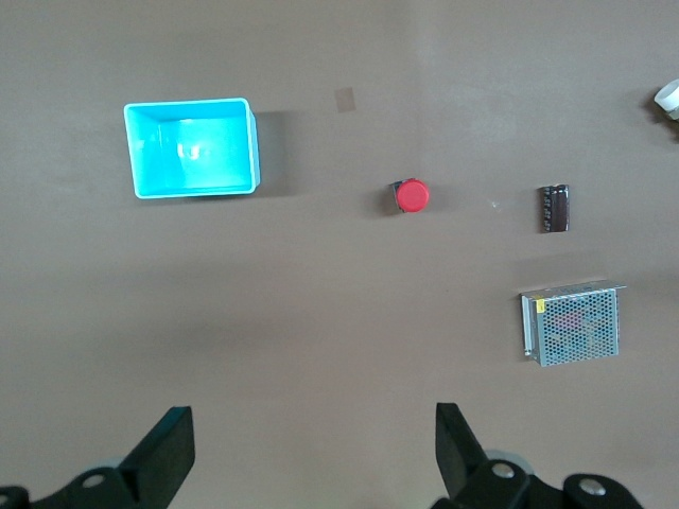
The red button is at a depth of 19.0 in.
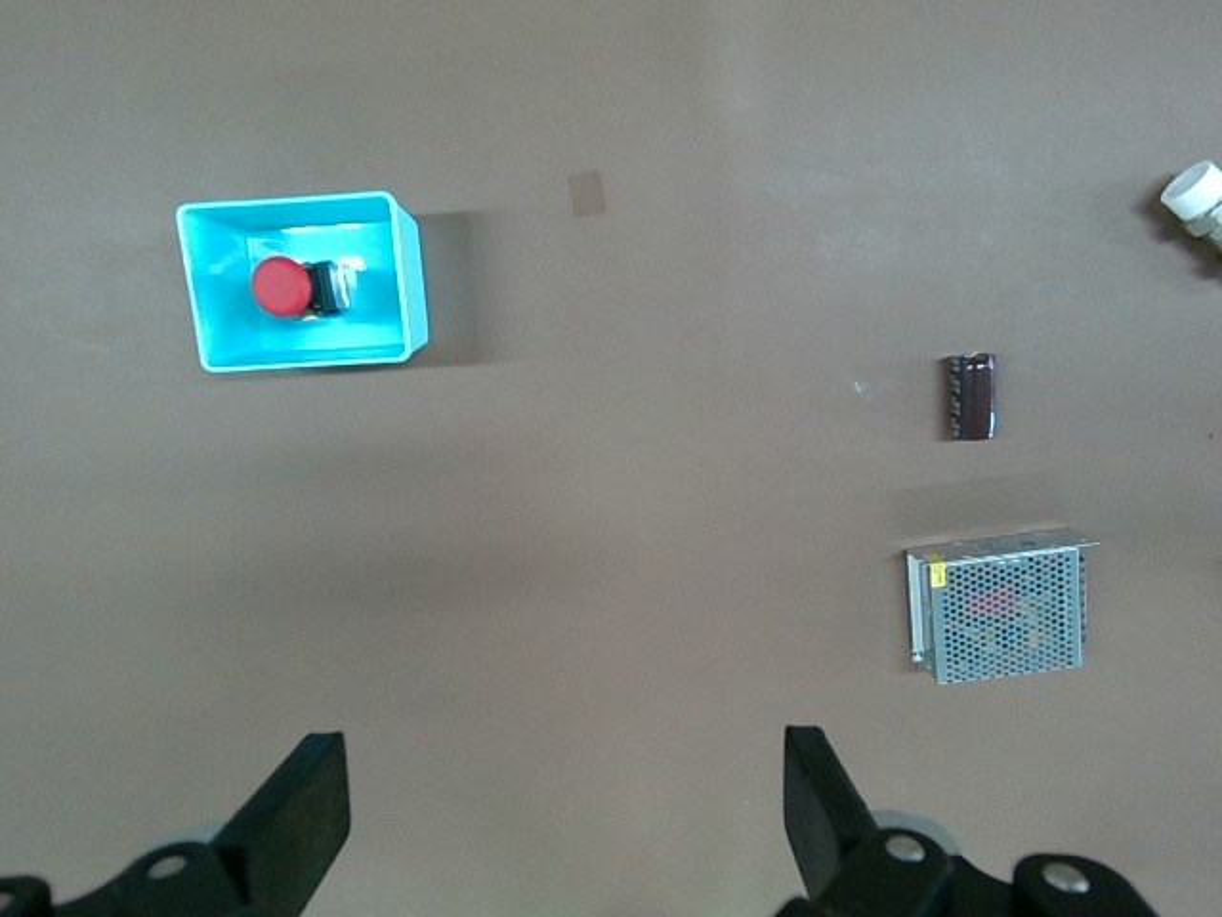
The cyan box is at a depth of 21.1 in.
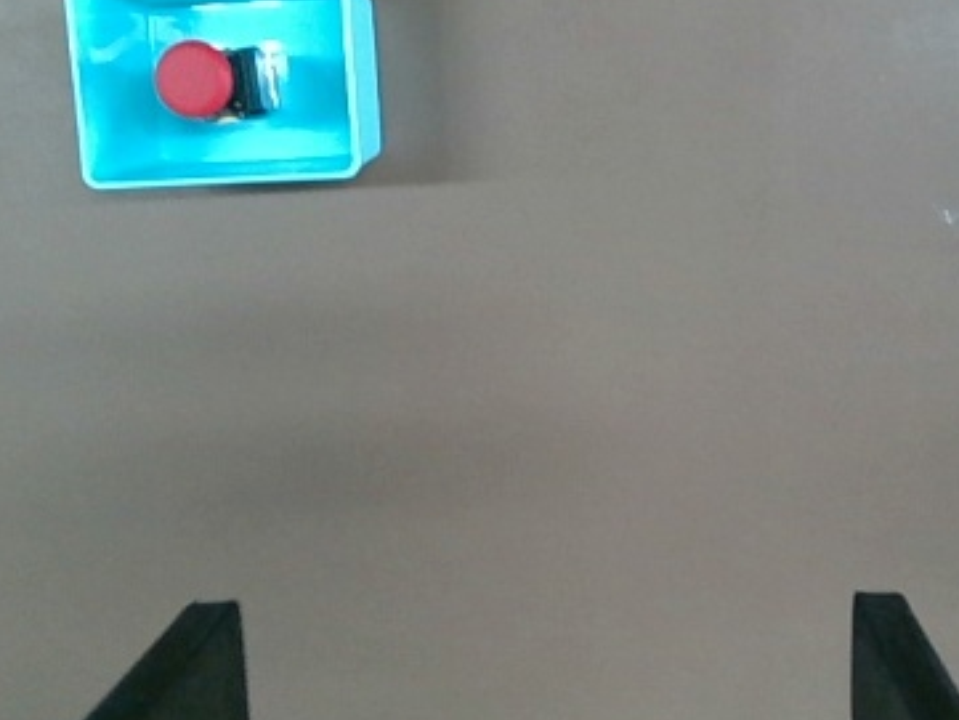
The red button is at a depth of 20.0 in.
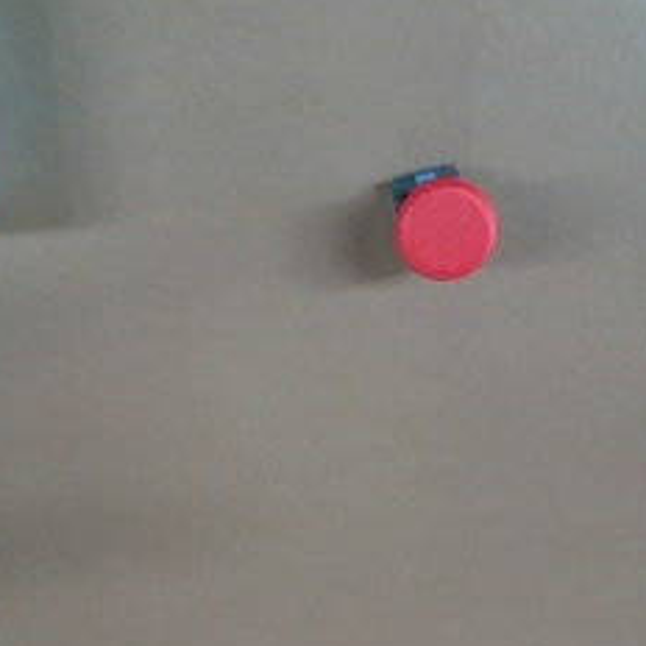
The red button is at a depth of 16.2 in.
